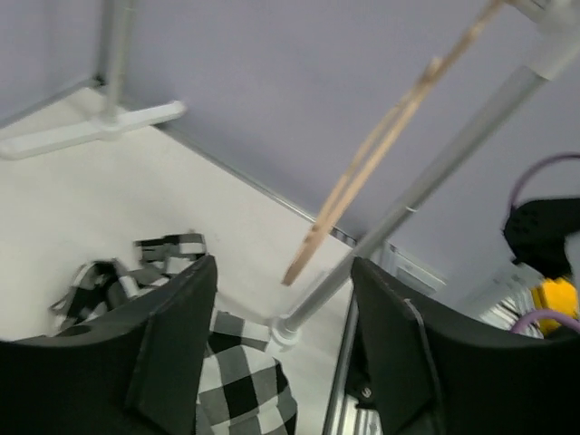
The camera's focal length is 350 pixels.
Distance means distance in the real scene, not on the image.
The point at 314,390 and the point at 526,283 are thirty-six centimetres apart.
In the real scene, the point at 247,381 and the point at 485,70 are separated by sixty-two centimetres, point to point.
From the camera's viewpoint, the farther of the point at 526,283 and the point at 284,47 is the point at 284,47.
